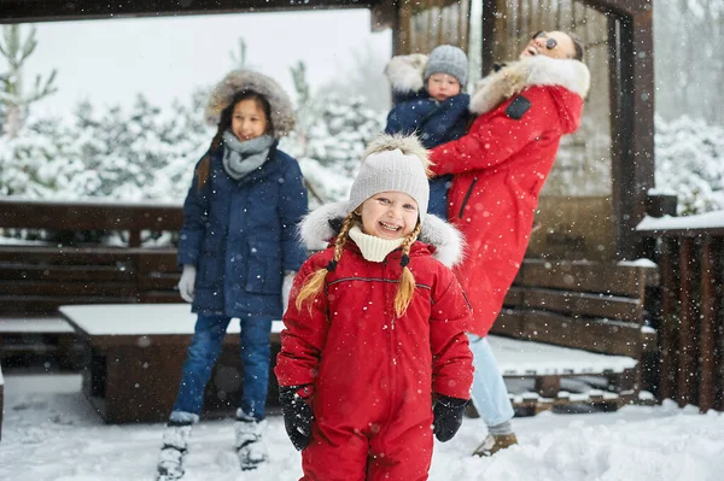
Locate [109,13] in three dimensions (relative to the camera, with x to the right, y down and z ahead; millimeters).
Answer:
(-1879, -1686, 5863)

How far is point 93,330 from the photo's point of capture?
417 centimetres

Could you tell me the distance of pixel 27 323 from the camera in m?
6.32

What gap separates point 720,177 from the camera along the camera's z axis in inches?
535

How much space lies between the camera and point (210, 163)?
11.9ft

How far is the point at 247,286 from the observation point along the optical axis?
346 cm

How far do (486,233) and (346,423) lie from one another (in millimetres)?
1454

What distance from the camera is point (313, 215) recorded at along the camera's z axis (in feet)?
7.93

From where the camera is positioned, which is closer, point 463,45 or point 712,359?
point 712,359

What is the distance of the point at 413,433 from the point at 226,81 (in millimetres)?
2166

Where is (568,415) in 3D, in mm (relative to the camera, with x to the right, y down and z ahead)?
(1279, 1081, 4875)

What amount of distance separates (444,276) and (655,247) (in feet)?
10.9

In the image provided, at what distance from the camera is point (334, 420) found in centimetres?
212

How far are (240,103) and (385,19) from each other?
9.67 feet

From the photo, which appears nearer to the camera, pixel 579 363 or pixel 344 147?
pixel 579 363

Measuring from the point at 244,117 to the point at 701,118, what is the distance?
2160cm

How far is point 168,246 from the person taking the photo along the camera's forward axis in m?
7.55

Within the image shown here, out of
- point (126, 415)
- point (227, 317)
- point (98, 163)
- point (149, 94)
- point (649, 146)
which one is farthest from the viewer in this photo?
point (149, 94)

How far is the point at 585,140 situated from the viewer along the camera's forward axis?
563cm

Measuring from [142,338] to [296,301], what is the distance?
2.28 metres

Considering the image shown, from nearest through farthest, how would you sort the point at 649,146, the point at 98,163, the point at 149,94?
the point at 649,146 → the point at 98,163 → the point at 149,94

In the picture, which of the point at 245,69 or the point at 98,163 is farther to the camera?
the point at 98,163

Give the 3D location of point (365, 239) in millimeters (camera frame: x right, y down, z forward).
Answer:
(8, -3, 2184)
